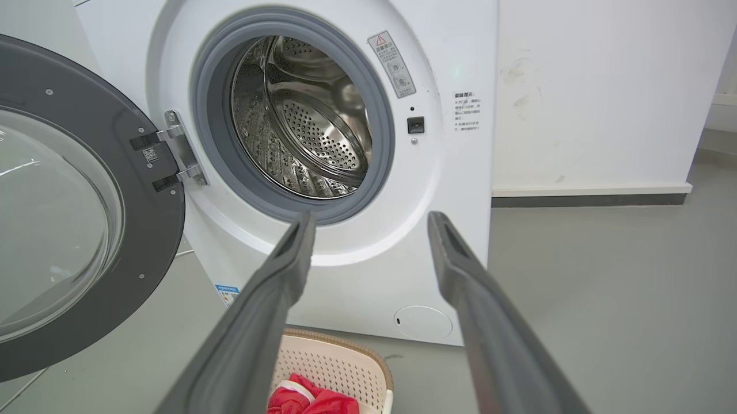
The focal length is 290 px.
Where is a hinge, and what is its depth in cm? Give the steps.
Location: (173, 135)
Edges: (164, 117), (190, 178)
Span in pixels = sqrt((190 - 164)**2 + (178 - 117)**2) = 66 px
Real span ~ 11.2 cm
Distance = focal length * real span / span in pixels = 290 * 11.2 / 66 = 49.2 cm
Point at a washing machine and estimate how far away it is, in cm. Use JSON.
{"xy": [274, 110], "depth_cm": 82.3}
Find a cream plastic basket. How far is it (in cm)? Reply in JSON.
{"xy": [336, 363], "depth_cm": 51.3}
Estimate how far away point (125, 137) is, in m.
0.423
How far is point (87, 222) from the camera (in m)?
0.404
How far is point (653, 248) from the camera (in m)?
0.731
